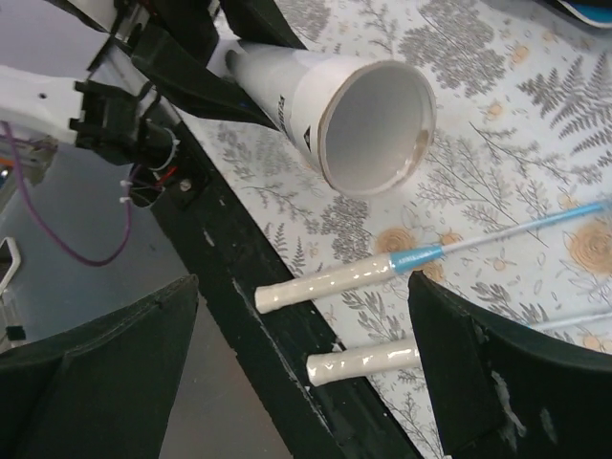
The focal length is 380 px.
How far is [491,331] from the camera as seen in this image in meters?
0.09

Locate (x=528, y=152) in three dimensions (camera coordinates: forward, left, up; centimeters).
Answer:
(34.0, -20.3, 7.4)

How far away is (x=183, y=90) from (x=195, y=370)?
1.255 ft

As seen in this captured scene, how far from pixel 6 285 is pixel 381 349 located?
0.78 meters

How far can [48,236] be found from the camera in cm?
70.0

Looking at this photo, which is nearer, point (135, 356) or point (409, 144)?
point (135, 356)

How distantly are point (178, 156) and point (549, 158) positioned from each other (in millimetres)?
462

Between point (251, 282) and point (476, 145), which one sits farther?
point (251, 282)

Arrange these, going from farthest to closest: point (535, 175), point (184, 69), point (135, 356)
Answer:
point (535, 175) > point (184, 69) > point (135, 356)

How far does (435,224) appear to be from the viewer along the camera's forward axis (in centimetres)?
36.9

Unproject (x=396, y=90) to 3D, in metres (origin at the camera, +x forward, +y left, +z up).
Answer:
(0.177, -0.043, 0.068)

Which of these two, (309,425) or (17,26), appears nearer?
(309,425)

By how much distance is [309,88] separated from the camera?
172mm

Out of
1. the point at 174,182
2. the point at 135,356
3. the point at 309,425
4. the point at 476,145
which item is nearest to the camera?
the point at 135,356

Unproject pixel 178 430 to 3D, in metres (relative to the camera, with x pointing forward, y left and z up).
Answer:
(0.482, 0.166, -0.255)

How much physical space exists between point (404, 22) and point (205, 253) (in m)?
0.37

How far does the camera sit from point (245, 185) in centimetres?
48.9

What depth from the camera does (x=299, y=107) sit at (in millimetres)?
175

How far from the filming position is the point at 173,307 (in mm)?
119

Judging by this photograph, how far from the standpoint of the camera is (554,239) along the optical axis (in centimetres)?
32.0

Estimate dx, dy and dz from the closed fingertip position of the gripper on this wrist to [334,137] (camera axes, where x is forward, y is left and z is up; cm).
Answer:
(3.1, -1.5, 6.5)

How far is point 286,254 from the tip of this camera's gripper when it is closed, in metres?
0.29

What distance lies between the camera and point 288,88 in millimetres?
186

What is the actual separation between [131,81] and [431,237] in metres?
0.57

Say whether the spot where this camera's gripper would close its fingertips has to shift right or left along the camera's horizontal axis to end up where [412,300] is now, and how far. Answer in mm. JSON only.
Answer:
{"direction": "right", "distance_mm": 42}

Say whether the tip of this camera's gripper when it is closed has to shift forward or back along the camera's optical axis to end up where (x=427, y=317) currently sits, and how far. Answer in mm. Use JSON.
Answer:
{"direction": "back", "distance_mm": 25}

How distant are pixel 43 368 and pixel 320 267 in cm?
36.4
